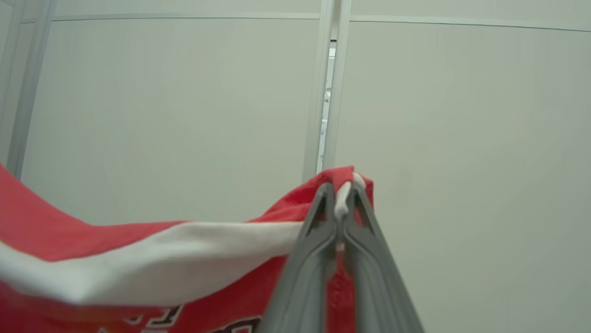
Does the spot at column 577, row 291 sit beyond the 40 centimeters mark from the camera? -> yep
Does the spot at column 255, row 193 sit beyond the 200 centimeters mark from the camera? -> nope
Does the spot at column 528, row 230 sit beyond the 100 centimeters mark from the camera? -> nope
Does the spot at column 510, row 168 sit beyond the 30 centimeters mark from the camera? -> yep
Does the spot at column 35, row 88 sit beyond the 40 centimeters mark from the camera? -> yep
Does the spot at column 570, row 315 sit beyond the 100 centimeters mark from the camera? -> nope
